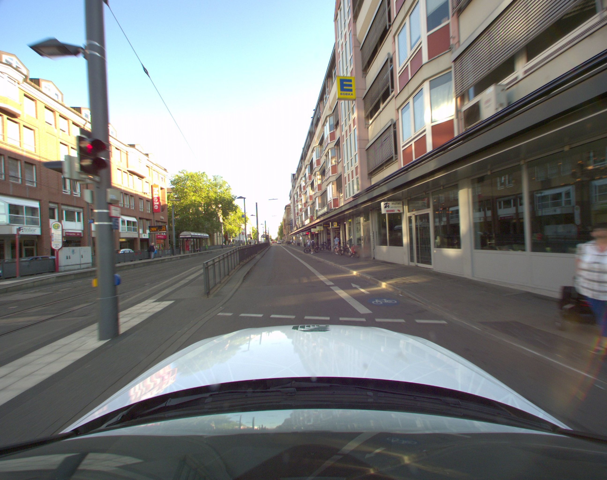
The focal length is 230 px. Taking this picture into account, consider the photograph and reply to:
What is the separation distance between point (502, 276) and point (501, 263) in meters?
0.34

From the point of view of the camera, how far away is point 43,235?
70.9ft

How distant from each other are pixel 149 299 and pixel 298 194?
44161 millimetres

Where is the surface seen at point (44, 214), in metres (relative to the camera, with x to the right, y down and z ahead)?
(-25.25, -2.28, 21.76)

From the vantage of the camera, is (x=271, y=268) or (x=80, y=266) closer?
(x=271, y=268)

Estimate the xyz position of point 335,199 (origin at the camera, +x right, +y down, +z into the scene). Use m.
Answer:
(2.58, -3.52, 20.70)

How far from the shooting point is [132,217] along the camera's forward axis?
35.8 metres

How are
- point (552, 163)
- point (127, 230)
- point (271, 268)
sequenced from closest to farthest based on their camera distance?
point (552, 163) → point (271, 268) → point (127, 230)

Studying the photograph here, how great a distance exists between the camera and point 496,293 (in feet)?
17.6

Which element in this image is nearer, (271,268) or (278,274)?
(278,274)

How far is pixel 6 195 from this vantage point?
61.7ft

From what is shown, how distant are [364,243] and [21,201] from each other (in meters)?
29.4

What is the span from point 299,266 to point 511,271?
9522 mm

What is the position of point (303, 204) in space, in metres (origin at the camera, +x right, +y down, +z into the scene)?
(-0.82, -6.20, 41.12)

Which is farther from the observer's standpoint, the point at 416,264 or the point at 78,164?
the point at 416,264

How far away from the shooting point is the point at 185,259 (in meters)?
25.3

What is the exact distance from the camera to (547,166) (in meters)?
7.73

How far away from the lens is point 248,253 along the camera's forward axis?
53.4 feet

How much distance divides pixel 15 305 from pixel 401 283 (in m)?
11.5

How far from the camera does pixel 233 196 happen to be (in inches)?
2442

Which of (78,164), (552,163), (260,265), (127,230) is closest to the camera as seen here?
(78,164)

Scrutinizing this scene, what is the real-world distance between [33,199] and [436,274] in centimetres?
3265

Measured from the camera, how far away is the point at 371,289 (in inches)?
274
